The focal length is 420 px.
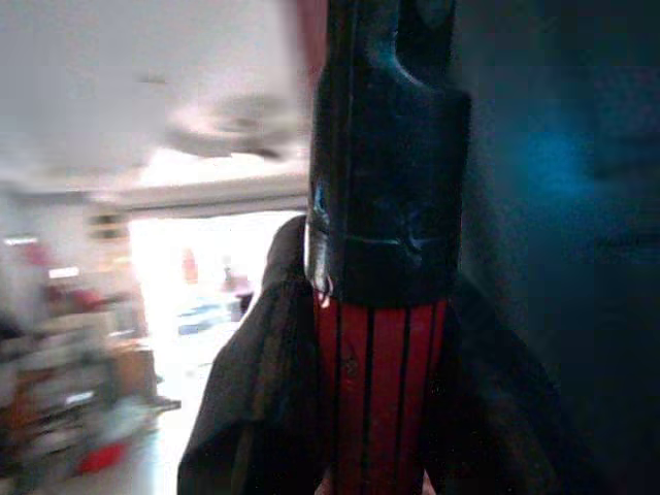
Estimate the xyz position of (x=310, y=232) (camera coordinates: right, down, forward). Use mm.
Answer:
(-3, -2, 64)

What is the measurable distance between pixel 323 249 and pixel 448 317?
0.079 feet

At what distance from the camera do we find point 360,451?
0.07m

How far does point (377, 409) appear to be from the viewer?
64mm

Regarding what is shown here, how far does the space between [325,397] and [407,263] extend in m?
0.03

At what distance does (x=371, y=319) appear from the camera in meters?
0.06

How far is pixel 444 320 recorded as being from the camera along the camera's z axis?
6.7cm

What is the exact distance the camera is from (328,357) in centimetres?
6.4

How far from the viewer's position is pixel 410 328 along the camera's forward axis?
0.06 metres

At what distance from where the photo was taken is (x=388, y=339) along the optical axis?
0.06 meters

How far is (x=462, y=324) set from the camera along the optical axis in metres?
0.07

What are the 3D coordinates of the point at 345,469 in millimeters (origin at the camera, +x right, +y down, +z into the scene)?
(2, 37, 69)

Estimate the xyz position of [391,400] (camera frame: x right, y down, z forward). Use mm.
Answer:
(9, 23, 63)

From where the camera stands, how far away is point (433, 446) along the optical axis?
2.68 inches

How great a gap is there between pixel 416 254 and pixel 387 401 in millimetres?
23
